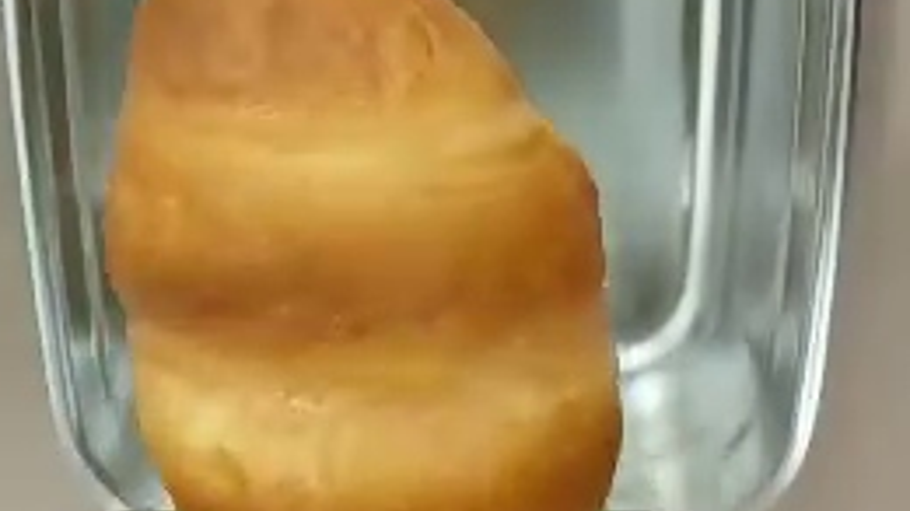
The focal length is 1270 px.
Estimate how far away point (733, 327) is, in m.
0.221
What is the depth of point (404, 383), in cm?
9.8
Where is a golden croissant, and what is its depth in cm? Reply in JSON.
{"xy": [351, 222], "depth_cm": 9.7}
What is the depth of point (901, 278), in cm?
24.7
